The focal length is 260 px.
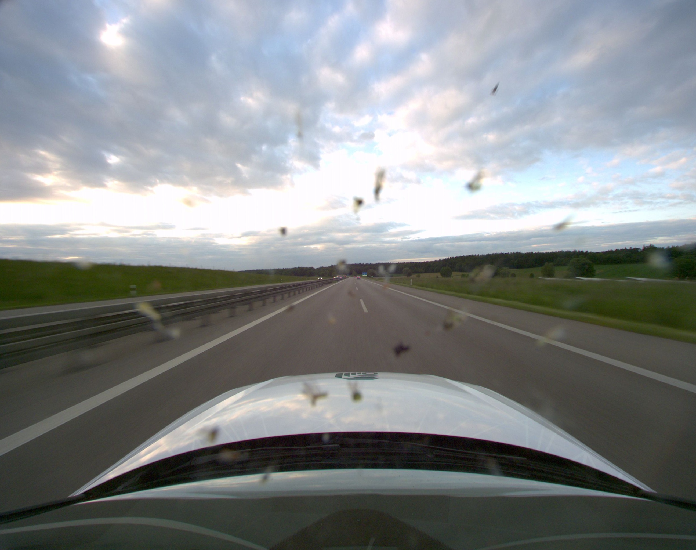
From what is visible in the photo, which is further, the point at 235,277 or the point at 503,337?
the point at 235,277

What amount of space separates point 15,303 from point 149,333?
1771 cm

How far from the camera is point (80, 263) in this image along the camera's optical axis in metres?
32.8

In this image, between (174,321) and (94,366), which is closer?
(94,366)

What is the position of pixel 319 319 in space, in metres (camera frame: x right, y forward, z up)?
(-1.12, 8.91, -1.57)

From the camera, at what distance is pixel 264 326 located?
786 centimetres

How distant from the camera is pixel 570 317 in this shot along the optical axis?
30.0 ft

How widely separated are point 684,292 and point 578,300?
3.07 m

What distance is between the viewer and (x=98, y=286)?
2528 cm

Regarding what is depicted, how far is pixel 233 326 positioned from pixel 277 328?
1.51 metres

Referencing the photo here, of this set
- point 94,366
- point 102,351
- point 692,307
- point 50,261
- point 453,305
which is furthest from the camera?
point 50,261

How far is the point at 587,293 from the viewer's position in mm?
11816

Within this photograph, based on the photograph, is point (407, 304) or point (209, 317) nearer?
point (209, 317)

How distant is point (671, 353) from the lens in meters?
4.96

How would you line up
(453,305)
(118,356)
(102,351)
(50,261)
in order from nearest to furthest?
(118,356) < (102,351) < (453,305) < (50,261)

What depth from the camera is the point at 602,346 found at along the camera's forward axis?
5426 millimetres

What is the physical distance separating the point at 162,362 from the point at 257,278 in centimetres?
6821

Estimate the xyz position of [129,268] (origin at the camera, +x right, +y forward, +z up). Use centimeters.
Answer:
(-3183, 3703, 67)

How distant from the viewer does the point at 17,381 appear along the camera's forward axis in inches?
166

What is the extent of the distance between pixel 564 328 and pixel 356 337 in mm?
5952

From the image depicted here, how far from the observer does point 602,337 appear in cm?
619

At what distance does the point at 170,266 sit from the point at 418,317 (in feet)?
178

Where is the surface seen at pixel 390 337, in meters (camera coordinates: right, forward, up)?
(0.90, 6.27, -1.53)
